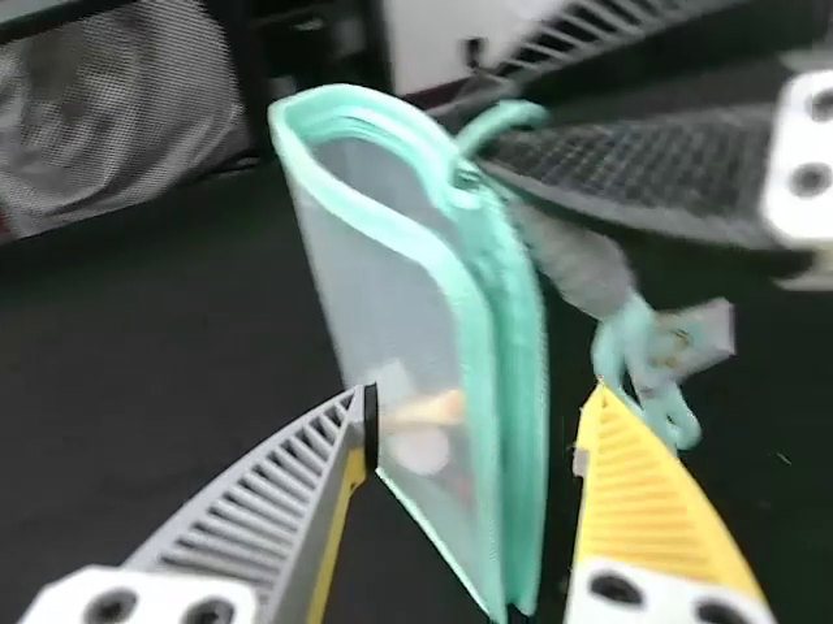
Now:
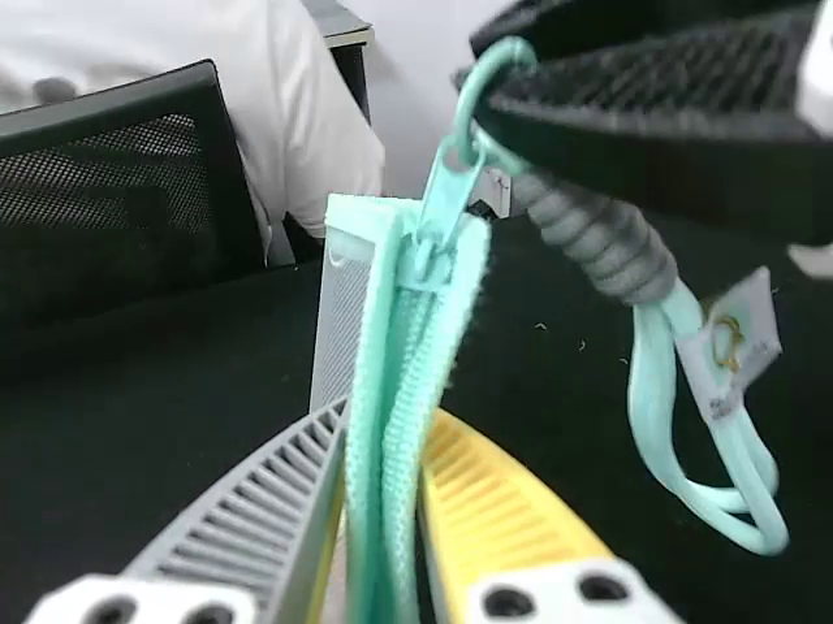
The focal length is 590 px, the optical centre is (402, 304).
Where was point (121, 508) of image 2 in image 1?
[181, 385]
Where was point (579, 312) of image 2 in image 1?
hidden
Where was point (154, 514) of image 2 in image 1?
[209, 387]
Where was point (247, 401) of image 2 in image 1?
[275, 289]
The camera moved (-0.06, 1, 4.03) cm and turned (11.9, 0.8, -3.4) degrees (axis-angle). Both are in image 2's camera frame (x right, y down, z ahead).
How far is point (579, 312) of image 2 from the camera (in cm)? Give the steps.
Same point in image 1: hidden, so can't triangulate
Depth by eye ≈ 42.8 cm
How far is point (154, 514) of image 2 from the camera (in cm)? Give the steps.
Same point in image 1: (209, 387)
Lens distortion: small
Corrected for the turn = (209, 387) rotated by (-11.9, -0.8, 3.4) degrees = (181, 505)
Disparity in x = 181 − 154 = 27 px
Pixels from centre = 181 − 402 = -221 px
Depth = (focal length × move right − pixels from centre × move ahead) / disparity = (590 × (-0.06) − (-221) × 4.03) / 27 = (-35.4 − (-890.63)) / 27 = 855.23 / 27 = 31.7 cm
